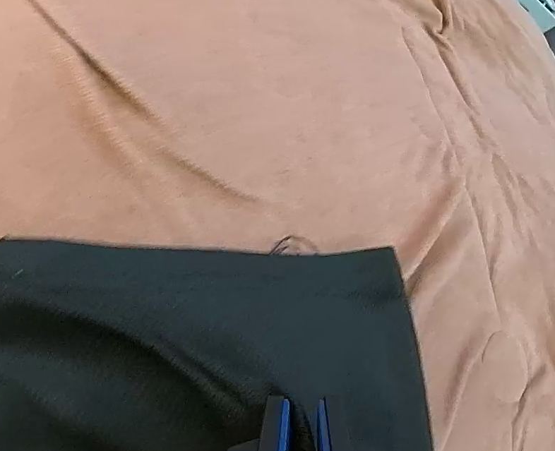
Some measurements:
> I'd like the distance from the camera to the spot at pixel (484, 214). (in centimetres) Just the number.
28.7
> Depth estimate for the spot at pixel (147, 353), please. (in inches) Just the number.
5.0
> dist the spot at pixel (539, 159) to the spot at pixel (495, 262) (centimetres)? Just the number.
19.0
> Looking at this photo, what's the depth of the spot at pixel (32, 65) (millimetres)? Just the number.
165
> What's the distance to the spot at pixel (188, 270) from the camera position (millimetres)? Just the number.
151
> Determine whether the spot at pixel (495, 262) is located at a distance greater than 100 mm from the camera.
Yes
